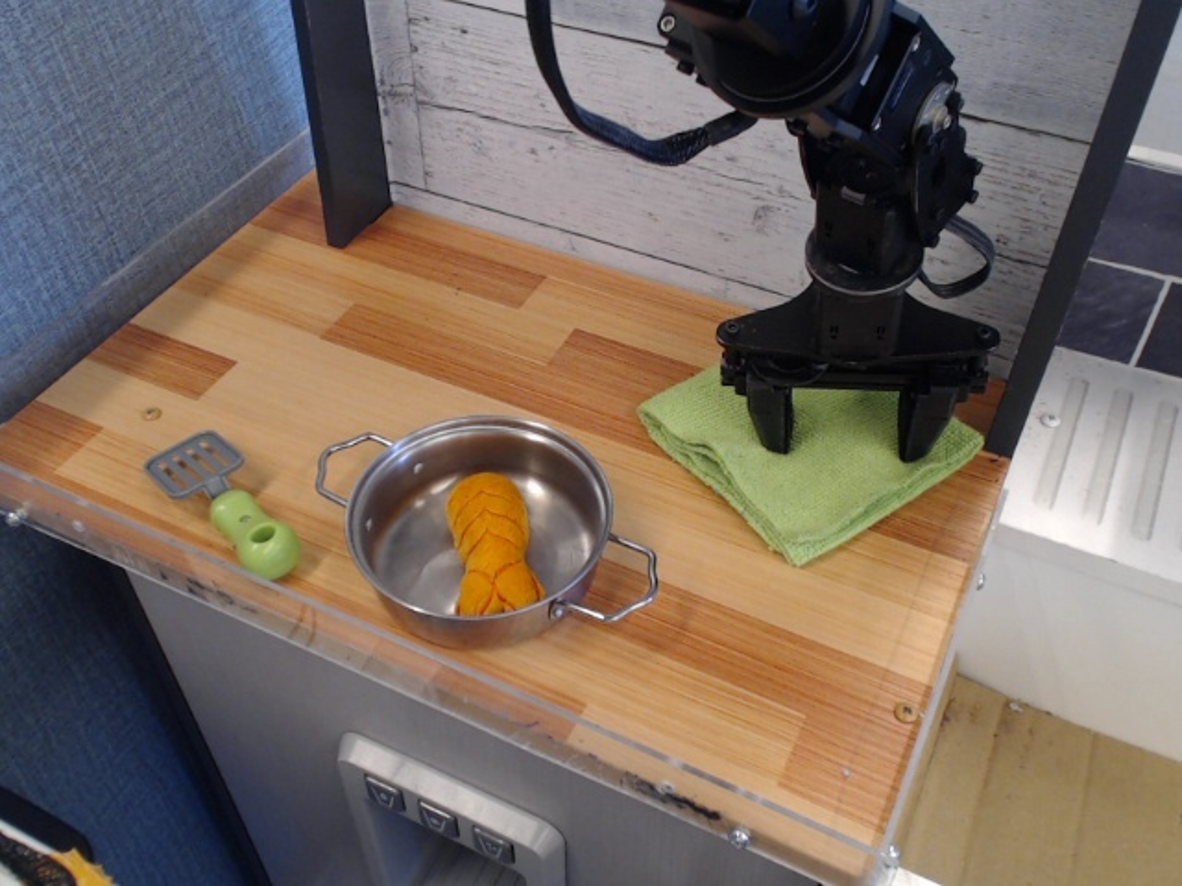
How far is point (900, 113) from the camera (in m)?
0.311
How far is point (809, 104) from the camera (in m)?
0.272
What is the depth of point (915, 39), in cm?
30.5
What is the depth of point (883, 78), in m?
0.308
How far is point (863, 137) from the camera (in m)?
0.304
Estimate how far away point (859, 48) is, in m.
0.264
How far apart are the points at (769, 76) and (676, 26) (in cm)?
4.0
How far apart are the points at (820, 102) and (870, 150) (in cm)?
4.7
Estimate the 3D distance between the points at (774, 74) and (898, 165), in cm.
7.3
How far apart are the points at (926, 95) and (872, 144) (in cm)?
2.7
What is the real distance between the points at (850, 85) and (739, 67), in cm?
2.7
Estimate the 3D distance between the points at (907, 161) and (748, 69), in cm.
8.0
